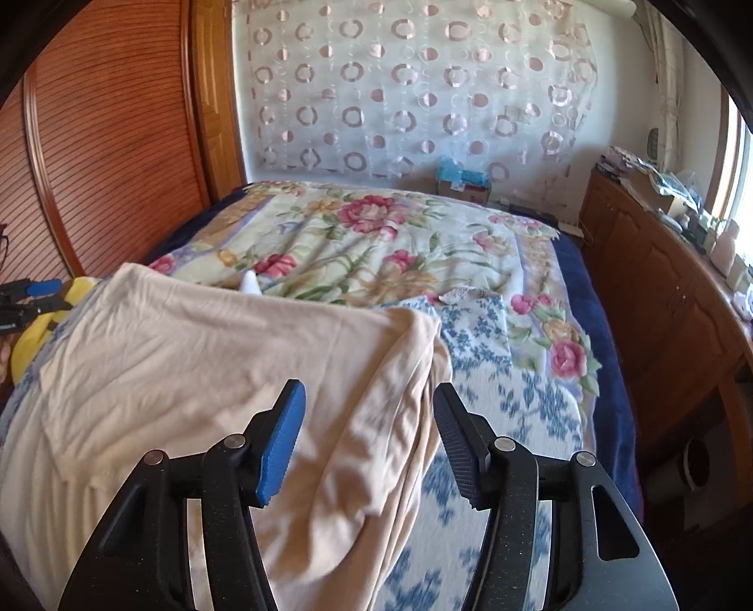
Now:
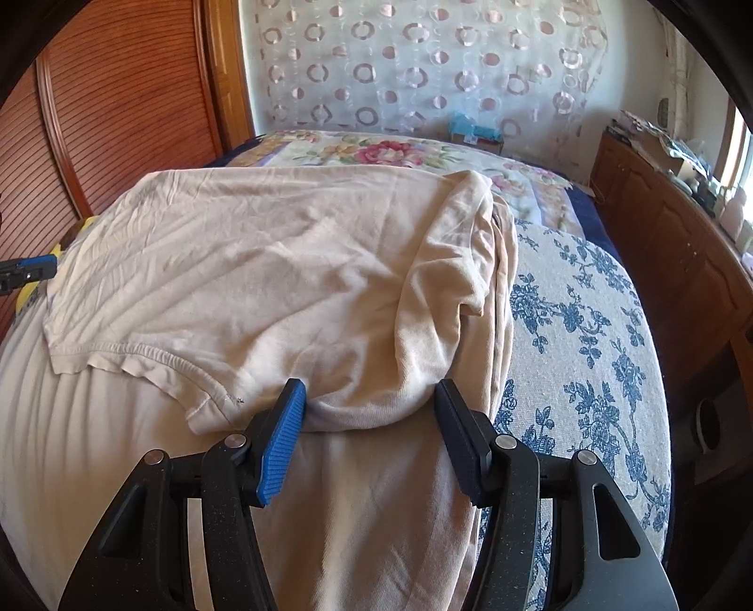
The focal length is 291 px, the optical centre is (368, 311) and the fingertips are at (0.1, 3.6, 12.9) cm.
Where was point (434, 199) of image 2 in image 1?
[369, 362]
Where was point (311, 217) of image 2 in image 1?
[253, 383]
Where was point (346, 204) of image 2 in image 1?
[285, 369]
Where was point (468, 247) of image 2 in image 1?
[387, 436]
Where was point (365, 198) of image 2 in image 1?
[303, 362]
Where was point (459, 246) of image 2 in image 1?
[378, 435]
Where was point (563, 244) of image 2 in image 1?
[508, 390]
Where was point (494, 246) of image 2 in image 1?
[416, 427]
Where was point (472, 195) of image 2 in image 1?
[406, 362]
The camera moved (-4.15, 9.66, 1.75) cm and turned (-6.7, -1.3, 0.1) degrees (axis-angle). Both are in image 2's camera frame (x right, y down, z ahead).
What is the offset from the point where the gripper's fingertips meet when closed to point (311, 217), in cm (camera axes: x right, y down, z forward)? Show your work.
In image 1: (253, 383)
Lens distortion: too large to triangulate
Depth ≈ 19.3 cm
Right of the camera ≈ -4.0 cm
Down from the camera ≈ -6.6 cm
Offset = (right, down, depth) - fingertips = (-4.0, -6.6, 19.3) - (0.1, 3.6, 12.9) = (-4.1, -10.2, 6.4) cm
Is that point where the fingertips would close? no
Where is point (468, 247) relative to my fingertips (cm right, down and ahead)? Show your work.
In image 1: (387, 436)
Lens distortion: too large to triangulate
Depth ≈ 15.1 cm
Right of the camera ≈ 5.5 cm
Down from the camera ≈ -3.5 cm
Offset = (right, down, depth) - fingertips = (5.5, -3.5, 15.1) - (0.1, 3.6, 12.9) = (5.4, -7.1, 2.2) cm
Is that point where the fingertips would close? no
